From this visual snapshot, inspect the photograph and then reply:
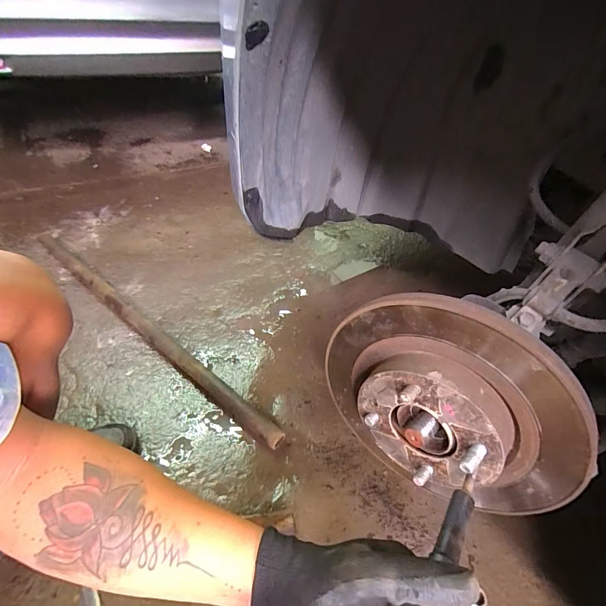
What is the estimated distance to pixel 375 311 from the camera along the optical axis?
332mm

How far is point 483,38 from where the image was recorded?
484 mm

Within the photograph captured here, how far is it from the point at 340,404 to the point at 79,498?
27.4cm

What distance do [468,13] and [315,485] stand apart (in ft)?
2.314

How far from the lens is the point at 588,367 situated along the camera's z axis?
0.500m

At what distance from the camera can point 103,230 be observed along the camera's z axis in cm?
105.8

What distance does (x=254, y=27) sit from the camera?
0.328 meters

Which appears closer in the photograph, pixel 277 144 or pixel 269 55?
pixel 269 55

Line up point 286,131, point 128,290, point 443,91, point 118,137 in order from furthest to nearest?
point 118,137 > point 128,290 > point 443,91 > point 286,131

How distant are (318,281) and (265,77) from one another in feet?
1.993

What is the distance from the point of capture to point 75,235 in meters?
1.030

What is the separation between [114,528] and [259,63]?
0.433 metres

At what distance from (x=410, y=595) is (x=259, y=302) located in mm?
730

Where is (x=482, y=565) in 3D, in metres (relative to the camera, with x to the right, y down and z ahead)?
(0.263, 0.386, 0.515)

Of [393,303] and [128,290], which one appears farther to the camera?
[128,290]

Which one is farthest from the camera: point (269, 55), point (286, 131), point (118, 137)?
point (118, 137)

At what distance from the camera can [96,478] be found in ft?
0.844

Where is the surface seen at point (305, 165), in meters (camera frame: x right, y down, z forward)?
(0.004, -0.214, 0.543)

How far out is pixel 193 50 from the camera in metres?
1.176

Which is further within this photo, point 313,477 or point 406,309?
point 313,477

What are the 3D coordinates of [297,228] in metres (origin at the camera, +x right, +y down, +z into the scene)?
(-0.010, -0.124, 0.584)

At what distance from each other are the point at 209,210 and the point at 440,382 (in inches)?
41.64

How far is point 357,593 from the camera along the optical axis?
0.215 metres
